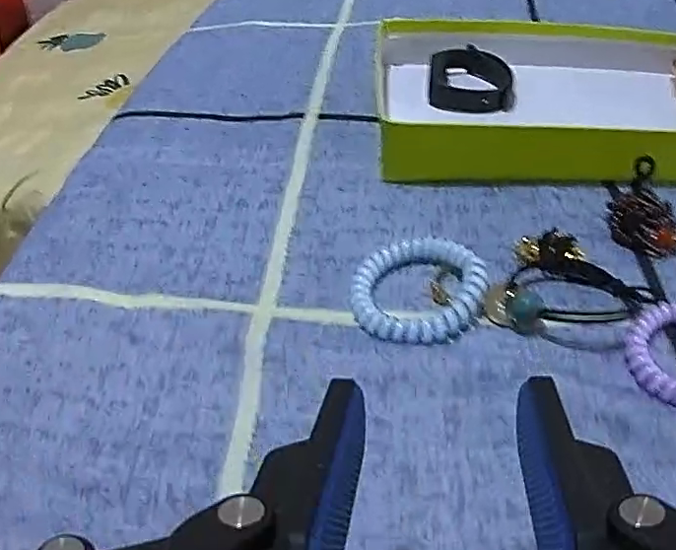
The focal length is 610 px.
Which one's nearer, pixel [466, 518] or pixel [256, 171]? pixel [466, 518]
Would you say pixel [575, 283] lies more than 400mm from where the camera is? no
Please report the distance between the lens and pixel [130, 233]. 280mm
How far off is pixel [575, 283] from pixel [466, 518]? 116mm
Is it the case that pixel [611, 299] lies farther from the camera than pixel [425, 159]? no
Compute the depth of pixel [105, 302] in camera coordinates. 245mm
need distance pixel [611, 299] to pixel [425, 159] 111mm
